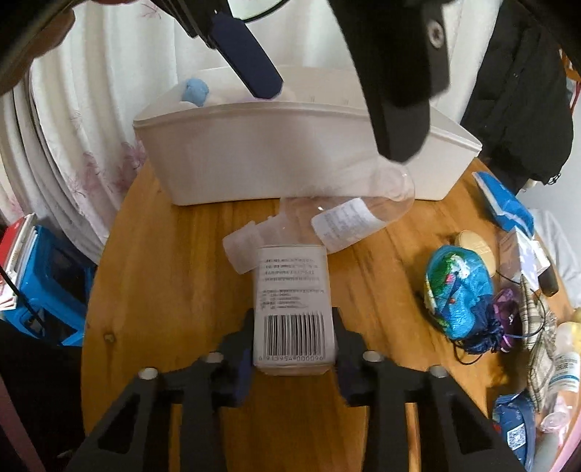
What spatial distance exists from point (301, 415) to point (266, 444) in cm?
2.5

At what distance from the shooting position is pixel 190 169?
0.474ft

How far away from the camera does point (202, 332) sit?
0.112 metres

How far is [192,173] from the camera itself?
0.485 ft

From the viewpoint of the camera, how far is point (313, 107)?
124mm

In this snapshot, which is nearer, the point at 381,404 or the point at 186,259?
the point at 381,404

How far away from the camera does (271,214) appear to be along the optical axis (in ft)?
0.572

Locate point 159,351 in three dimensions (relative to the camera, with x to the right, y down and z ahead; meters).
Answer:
(-0.076, 0.065, 0.100)

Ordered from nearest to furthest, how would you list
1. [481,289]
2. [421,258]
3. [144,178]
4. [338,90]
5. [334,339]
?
[334,339], [481,289], [421,258], [144,178], [338,90]

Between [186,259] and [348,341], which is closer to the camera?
[348,341]

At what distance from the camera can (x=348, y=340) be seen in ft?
0.276

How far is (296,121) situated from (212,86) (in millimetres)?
239

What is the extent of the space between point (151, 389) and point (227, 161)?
0.456 ft

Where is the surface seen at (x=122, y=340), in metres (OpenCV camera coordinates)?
(-0.105, 0.062, 0.099)

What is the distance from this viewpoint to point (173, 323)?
4.45 inches

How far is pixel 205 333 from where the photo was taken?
112 millimetres

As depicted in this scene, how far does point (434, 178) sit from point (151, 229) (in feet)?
0.857

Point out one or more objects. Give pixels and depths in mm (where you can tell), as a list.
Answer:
- clear plastic bottle [346, 217]
- round wooden table [181, 290]: 127 mm
